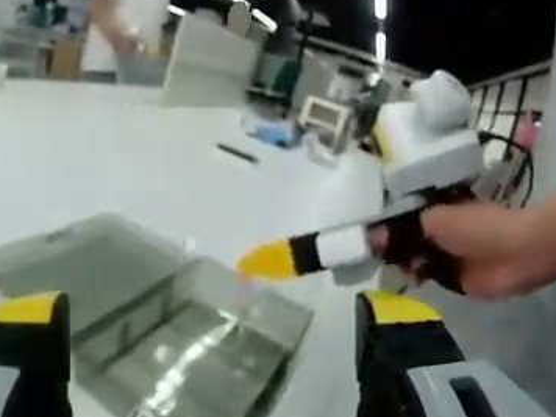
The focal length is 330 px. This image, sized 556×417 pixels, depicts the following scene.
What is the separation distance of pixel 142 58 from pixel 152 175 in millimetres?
1165

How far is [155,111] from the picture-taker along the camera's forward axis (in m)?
1.012

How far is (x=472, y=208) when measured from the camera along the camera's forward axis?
18.2 centimetres

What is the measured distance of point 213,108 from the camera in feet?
4.775

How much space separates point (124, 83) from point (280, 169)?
1.043 meters

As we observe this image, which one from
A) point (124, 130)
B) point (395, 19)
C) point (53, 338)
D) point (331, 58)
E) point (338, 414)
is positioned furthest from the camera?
point (331, 58)

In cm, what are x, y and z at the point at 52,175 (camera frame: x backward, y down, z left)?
(-39.7, -3.8, 32.2)

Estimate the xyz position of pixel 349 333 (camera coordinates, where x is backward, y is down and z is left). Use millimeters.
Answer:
(-349, 140, -83)

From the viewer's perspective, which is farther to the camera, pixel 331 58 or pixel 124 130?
pixel 331 58

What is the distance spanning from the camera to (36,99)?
0.690 meters

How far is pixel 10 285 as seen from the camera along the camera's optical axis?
7.30 inches

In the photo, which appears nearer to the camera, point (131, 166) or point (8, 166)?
point (8, 166)

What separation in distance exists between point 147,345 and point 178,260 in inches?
3.62

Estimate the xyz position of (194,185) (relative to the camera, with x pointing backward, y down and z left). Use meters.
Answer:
(-0.564, -0.040, 0.145)

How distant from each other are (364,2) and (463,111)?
16.703 feet

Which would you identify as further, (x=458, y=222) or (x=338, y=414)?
(x=338, y=414)

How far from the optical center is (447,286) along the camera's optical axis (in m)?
0.227

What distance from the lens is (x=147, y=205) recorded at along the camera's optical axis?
43.8 cm

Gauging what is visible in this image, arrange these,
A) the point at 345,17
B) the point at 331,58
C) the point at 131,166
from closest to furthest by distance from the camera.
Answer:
the point at 131,166, the point at 345,17, the point at 331,58

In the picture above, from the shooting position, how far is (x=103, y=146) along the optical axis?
57.2cm

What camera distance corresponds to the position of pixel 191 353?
25.0cm

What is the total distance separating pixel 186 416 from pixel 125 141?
593mm

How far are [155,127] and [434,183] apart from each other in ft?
2.570
